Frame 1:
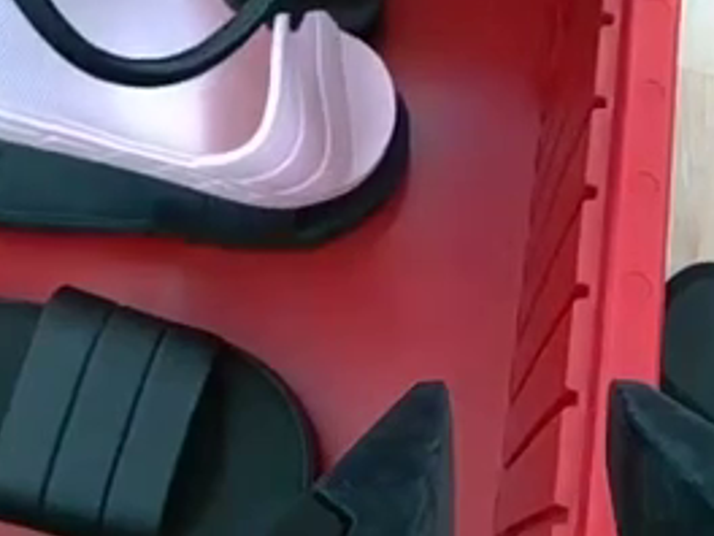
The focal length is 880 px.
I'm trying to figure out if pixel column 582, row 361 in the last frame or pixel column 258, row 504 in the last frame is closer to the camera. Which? Pixel column 582, row 361 in the last frame.
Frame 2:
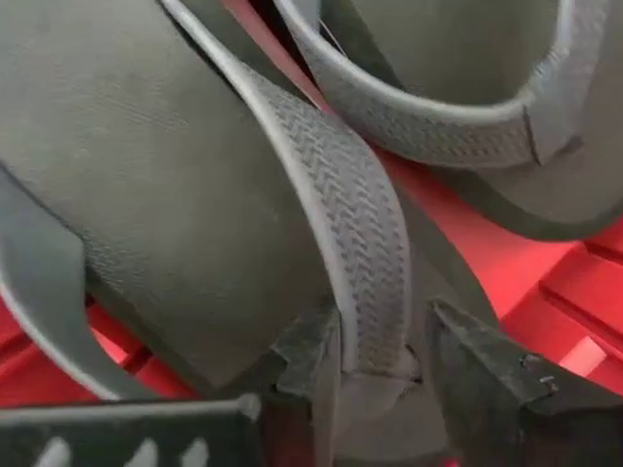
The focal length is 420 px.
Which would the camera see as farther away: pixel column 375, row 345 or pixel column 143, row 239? Pixel column 143, row 239.
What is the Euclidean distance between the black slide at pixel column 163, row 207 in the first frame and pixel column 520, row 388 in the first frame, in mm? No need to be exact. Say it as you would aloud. One hundred ninety-five millimetres.
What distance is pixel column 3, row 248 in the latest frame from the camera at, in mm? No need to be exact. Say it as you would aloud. One hundred thirty-eight millimetres.
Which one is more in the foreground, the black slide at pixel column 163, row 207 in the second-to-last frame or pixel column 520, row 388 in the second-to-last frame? Pixel column 520, row 388 in the second-to-last frame.
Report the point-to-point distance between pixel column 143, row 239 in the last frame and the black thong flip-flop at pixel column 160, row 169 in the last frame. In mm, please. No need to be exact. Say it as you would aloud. Twenty-five millimetres.
